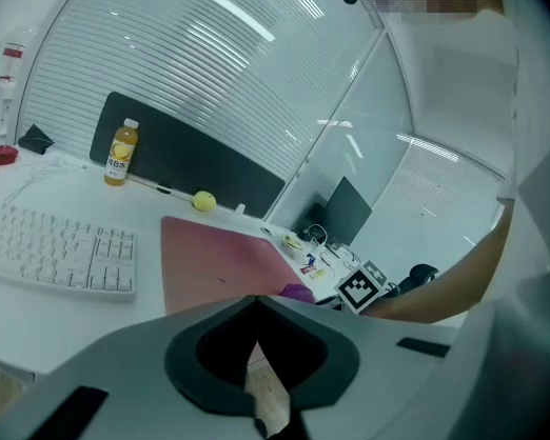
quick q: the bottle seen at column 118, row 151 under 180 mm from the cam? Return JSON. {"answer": false}
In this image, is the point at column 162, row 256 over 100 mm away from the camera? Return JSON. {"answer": true}
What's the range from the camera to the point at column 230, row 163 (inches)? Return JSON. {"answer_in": 23}
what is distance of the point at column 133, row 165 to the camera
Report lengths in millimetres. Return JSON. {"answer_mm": 398}
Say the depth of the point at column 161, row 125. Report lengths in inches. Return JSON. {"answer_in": 15}
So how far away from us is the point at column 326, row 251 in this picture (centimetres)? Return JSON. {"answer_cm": 116}
